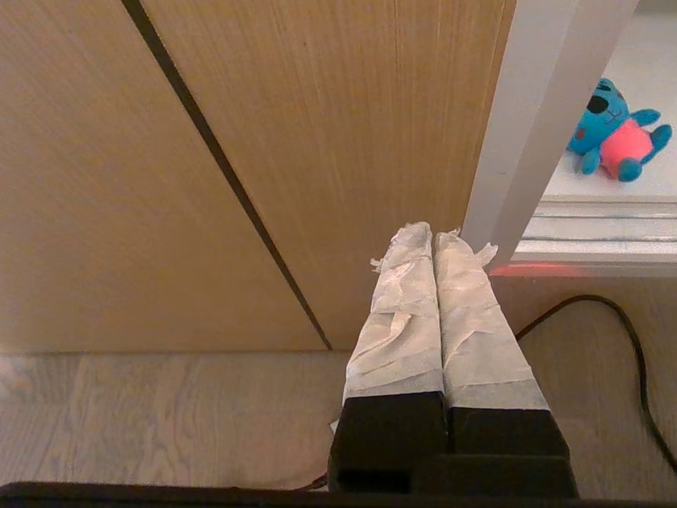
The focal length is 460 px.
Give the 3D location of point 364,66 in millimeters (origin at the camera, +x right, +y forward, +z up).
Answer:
(13, 217, 88)

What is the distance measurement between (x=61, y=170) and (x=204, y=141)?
4.06 inches

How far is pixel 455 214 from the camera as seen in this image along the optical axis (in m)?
0.332

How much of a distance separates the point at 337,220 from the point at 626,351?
57.4cm

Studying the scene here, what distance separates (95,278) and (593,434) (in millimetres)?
666

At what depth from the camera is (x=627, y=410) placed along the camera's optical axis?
629mm

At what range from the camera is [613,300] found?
27.60 inches

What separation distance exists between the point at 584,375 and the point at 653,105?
489 millimetres

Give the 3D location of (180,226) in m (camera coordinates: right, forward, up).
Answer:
(-0.121, 0.367, 0.021)

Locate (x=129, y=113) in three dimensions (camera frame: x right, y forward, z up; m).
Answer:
(-0.110, 0.256, 0.075)

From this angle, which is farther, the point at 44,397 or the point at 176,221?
the point at 44,397

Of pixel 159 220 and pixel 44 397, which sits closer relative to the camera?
pixel 159 220

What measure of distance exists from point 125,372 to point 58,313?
0.214 meters

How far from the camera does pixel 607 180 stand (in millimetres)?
703

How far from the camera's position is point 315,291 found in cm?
48.7

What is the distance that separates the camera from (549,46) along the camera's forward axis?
333 mm

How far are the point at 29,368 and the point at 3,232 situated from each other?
49.6cm

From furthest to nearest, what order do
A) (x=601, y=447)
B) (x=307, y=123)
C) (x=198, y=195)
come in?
(x=601, y=447), (x=198, y=195), (x=307, y=123)

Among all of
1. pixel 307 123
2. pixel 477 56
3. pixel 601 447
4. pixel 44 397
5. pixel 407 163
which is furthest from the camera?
pixel 44 397

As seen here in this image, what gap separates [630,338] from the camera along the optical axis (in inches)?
26.43

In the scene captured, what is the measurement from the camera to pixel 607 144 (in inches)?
26.34

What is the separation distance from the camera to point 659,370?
64.7 centimetres
